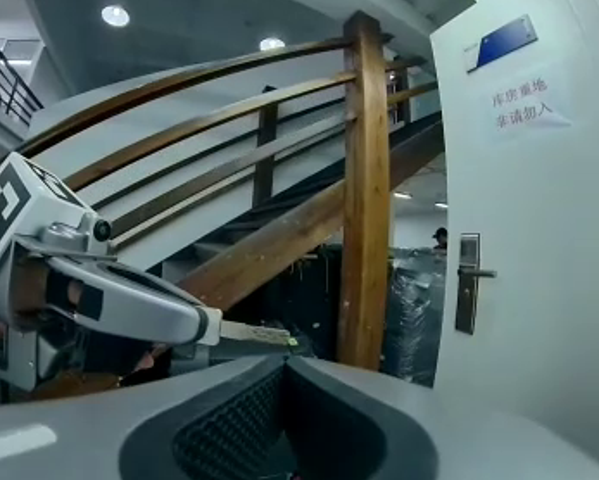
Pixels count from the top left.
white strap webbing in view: No.
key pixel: Key not found.
further back: the spot at (230,90) or the spot at (64,132): The spot at (230,90).
